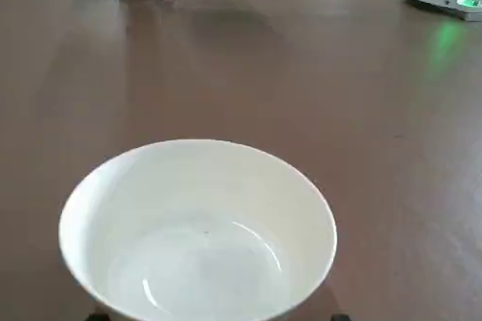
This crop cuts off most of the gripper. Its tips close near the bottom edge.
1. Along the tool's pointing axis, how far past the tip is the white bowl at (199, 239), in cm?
5.7 cm
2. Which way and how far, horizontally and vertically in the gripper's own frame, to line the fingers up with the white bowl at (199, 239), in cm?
1.7 cm left and 2.1 cm up
